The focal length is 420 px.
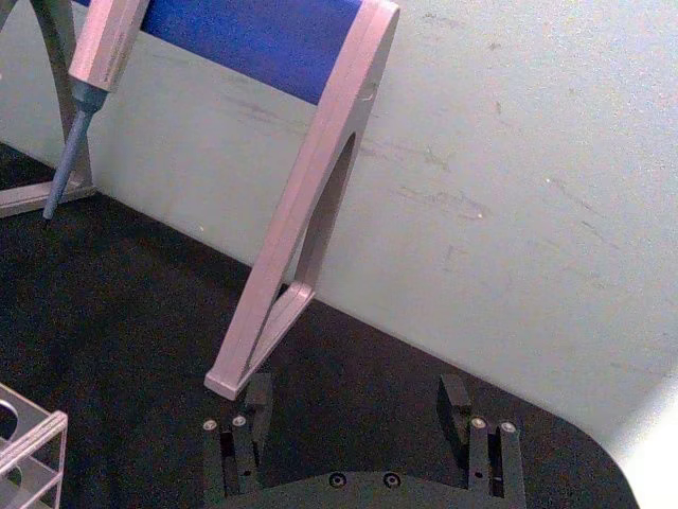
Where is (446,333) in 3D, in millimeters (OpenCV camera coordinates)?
(113, 81, 430)

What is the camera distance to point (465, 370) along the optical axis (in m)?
0.437

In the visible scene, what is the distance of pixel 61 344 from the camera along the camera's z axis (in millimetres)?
288

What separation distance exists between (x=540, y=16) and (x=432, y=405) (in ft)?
1.076

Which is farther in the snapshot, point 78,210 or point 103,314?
point 78,210

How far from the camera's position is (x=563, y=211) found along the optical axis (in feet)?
1.191

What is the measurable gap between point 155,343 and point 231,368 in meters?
0.070

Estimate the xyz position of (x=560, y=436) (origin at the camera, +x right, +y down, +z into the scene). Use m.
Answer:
(0.211, 0.171, 0.389)

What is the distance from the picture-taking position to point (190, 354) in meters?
0.319

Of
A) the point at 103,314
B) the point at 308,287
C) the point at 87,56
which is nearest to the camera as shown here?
the point at 87,56

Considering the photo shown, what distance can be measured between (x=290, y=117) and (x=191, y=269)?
0.178 metres

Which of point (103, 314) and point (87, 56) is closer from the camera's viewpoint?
point (87, 56)

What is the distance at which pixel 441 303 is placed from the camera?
42.0 centimetres

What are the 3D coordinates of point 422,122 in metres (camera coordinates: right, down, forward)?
(0.076, -0.117, 0.368)

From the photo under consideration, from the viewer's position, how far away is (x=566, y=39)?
12.59 inches

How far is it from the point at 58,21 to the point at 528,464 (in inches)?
21.27

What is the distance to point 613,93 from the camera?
1.062 ft

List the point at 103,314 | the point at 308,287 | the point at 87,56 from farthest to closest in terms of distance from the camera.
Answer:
the point at 308,287, the point at 103,314, the point at 87,56

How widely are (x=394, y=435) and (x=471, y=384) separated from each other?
0.125 m

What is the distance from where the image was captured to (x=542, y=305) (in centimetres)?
39.5

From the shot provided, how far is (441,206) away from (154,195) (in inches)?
12.43

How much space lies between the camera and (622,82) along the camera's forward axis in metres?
0.320

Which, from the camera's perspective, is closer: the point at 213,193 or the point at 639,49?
the point at 639,49
